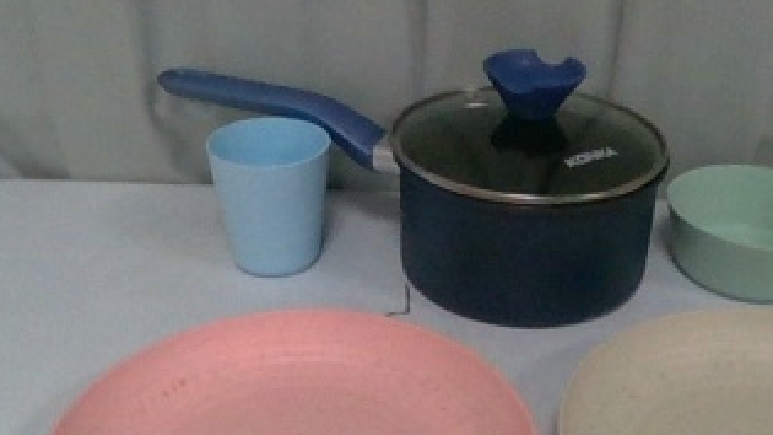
Operator: In the real world, how wide is the pale blue cup at column 266, row 160 in inches? Digits only.
Robot: 2.5
Operator: Tell me the distance from the viewpoint to the pale blue cup at column 266, row 160. Use inches. Digits only.
Robot: 25.0
Operator: What is the real-world size of the pale blue cup at column 266, row 160 at its longest in inches? Digits only.
Robot: 4.0
